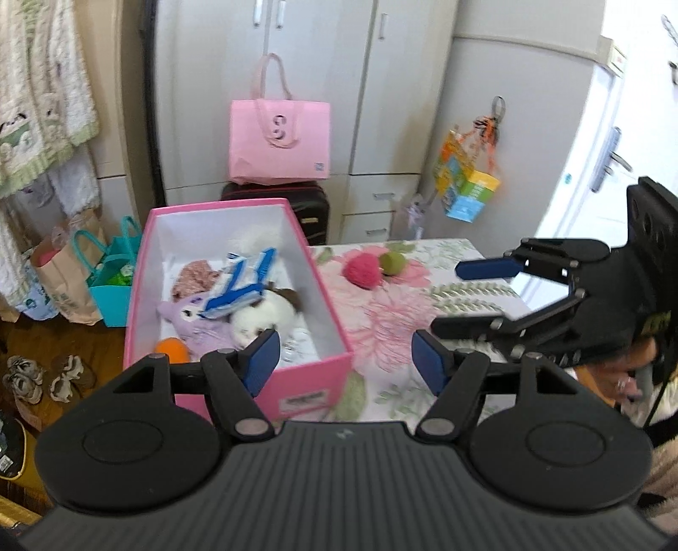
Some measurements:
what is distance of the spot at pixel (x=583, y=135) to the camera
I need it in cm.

That's 59.0 cm.

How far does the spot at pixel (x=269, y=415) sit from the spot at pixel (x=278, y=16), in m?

Around 1.011 m.

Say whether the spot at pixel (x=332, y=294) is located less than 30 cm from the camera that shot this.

no

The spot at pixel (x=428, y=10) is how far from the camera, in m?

Around 0.847 m.

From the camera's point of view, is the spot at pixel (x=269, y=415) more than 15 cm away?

yes

